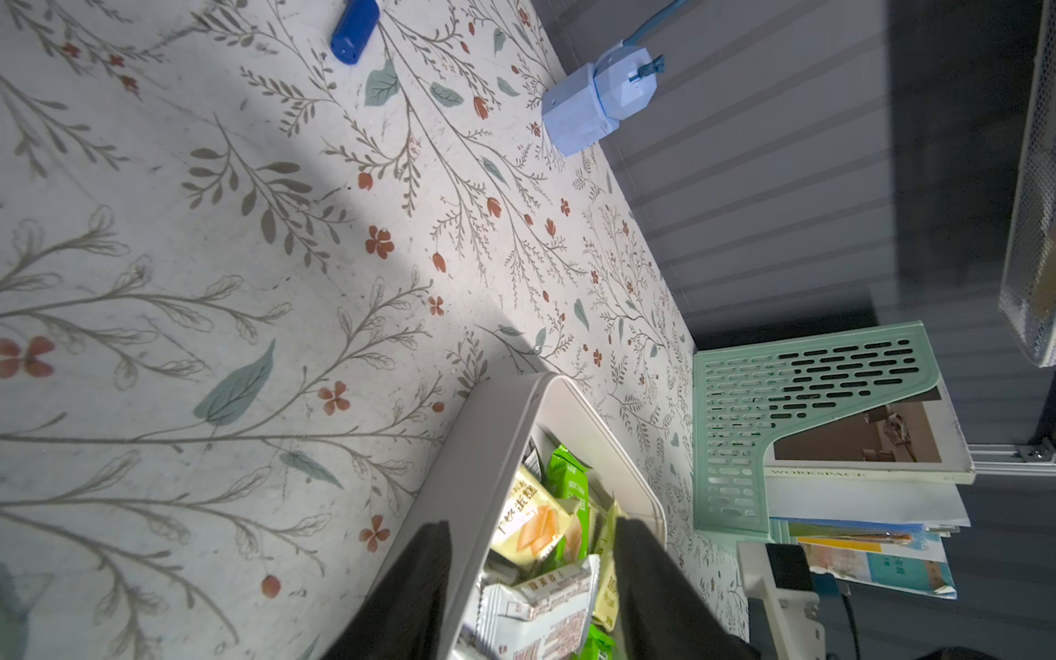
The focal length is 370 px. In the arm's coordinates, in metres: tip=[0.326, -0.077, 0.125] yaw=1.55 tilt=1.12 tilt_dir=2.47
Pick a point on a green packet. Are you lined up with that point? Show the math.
Green packet: at (566, 473)
Going straight down, the gripper lands at: (327, 509)
Gap right in the picture ~ 0.143 m
Gap up in the picture ~ 0.012 m
Picture right, in the arm's axes = (cos(yaw), sin(yaw)) = (cos(1.55), sin(1.55)) = (0.021, 1.000)
Picture up, in the arm's axes = (-sin(yaw), cos(yaw)) = (-1.000, 0.021)
Move = gap right * picture right + gap up * picture up = 0.143 * (0.021, 1.000) + 0.012 * (-1.000, 0.021) = (-0.009, 0.143) m
Goal = tip + move = (0.326, -0.077) + (-0.009, 0.143) = (0.317, 0.066) m
Distance to move = sqrt((-0.009)**2 + 0.143**2) = 0.143 m
Lined up (within 0.02 m)? 0.143 >= 0.02, so no
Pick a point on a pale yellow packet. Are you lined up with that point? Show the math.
Pale yellow packet: at (533, 521)
Going straight down, the gripper lands at: (327, 509)
Gap right in the picture ~ 0.099 m
Gap up in the picture ~ -0.011 m
Picture right, in the arm's axes = (cos(yaw), sin(yaw)) = (cos(1.55), sin(1.55)) = (0.021, 1.000)
Picture up, in the arm's axes = (-sin(yaw), cos(yaw)) = (-1.000, 0.021)
Move = gap right * picture right + gap up * picture up = 0.099 * (0.021, 1.000) + (-0.011) * (-1.000, 0.021) = (0.013, 0.099) m
Goal = tip + move = (0.326, -0.077) + (0.013, 0.099) = (0.339, 0.022) m
Distance to move = sqrt(0.013**2 + 0.099**2) = 0.100 m
Lined up (within 0.02 m)? 0.100 >= 0.02, so no
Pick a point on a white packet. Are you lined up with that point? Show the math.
White packet: at (533, 624)
Going straight down, the gripper lands at: (327, 509)
Gap right in the picture ~ 0.093 m
Gap up in the picture ~ -0.054 m
Picture right, in the arm's axes = (cos(yaw), sin(yaw)) = (cos(1.55), sin(1.55)) = (0.021, 1.000)
Picture up, in the arm's axes = (-sin(yaw), cos(yaw)) = (-1.000, 0.021)
Move = gap right * picture right + gap up * picture up = 0.093 * (0.021, 1.000) + (-0.054) * (-1.000, 0.021) = (0.056, 0.092) m
Goal = tip + move = (0.326, -0.077) + (0.056, 0.092) = (0.382, 0.015) m
Distance to move = sqrt(0.056**2 + 0.092**2) = 0.108 m
Lined up (within 0.02 m)? 0.108 >= 0.02, so no
